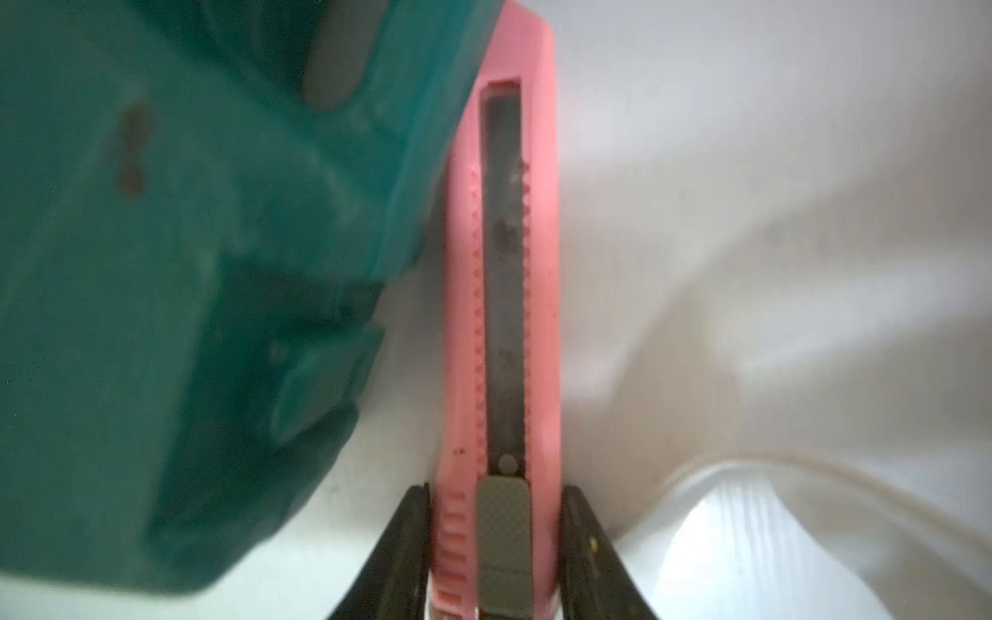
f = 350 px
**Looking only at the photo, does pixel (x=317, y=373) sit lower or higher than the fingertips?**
higher

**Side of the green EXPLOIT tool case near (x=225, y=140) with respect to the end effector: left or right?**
left

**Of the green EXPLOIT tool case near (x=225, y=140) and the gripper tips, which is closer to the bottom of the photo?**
the gripper tips

